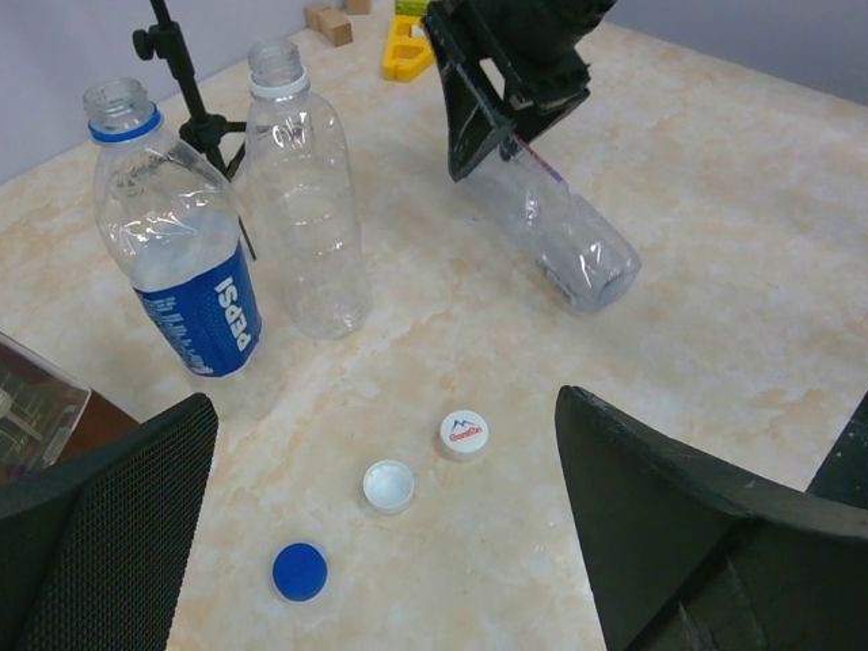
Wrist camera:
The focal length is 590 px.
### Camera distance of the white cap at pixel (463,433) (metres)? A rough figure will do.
roughly 0.38m

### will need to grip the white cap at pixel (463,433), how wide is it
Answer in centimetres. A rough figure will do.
roughly 3cm

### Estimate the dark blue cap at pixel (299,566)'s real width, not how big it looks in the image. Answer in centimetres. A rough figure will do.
roughly 3cm

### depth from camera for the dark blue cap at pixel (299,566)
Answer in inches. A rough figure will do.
roughly 13in

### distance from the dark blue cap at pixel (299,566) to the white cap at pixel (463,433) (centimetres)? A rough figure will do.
roughly 13cm

